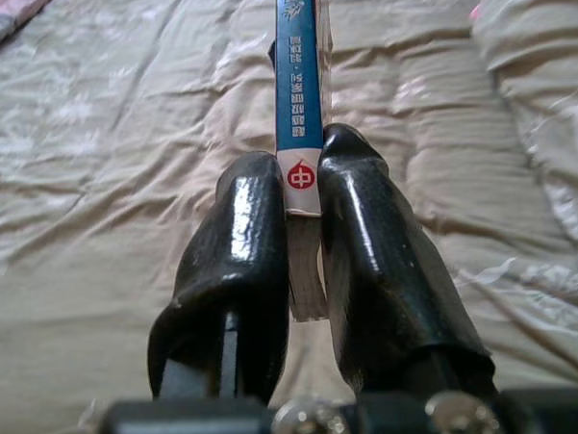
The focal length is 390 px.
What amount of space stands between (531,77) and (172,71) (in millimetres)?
546

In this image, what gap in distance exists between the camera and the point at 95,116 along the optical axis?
0.618m

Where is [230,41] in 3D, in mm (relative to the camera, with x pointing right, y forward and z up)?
(-109, 698, 323)

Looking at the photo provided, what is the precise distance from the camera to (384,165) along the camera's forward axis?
7.8 centimetres

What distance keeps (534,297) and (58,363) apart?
435 millimetres

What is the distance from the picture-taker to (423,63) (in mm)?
578

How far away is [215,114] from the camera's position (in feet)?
1.875

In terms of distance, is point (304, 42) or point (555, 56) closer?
point (304, 42)

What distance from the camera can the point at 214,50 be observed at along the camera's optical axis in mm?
688

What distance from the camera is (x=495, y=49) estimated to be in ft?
1.586

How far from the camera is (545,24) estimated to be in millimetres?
427

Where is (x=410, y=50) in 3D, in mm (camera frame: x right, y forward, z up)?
(193, 602, 265)

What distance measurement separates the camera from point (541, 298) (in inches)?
12.63

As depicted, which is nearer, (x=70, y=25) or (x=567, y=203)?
(x=567, y=203)

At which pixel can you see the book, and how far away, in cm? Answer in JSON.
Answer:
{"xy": [300, 89], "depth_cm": 9.6}

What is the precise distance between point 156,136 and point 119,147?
2.17 inches

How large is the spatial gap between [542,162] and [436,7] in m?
0.420

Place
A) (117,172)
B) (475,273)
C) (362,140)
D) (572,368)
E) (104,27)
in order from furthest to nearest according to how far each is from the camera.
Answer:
(104,27)
(117,172)
(475,273)
(572,368)
(362,140)
